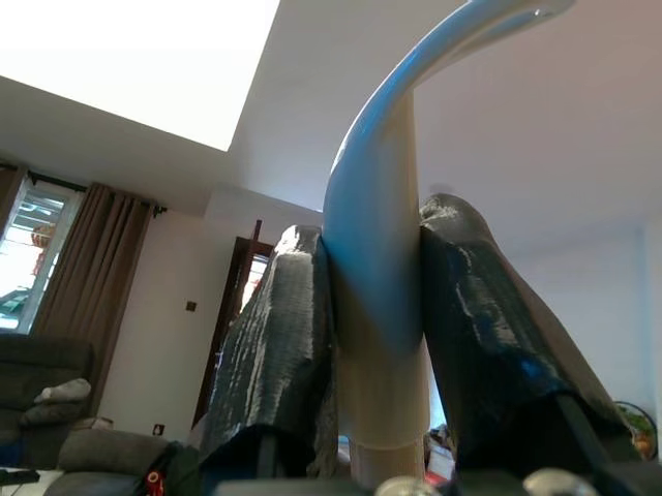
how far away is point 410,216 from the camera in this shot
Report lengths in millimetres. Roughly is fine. 80
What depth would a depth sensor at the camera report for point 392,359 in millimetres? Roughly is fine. 86
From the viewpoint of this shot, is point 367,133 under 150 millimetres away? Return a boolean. true
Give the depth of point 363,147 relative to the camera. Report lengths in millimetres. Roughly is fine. 79
